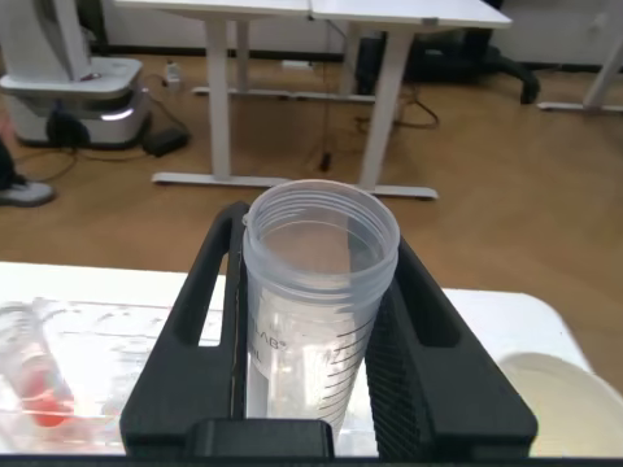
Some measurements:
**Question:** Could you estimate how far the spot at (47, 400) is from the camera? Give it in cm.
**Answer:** Around 24.3cm.

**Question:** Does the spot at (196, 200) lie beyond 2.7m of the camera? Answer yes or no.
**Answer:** no

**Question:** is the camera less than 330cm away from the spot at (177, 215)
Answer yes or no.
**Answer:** yes

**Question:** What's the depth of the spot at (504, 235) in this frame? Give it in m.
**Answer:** It's 1.681m away.

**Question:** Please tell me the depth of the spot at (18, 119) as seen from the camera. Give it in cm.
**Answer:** The spot at (18, 119) sits about 178.0cm away.

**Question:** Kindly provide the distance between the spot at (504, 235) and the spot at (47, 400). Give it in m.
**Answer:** Best guess: 1.695m.

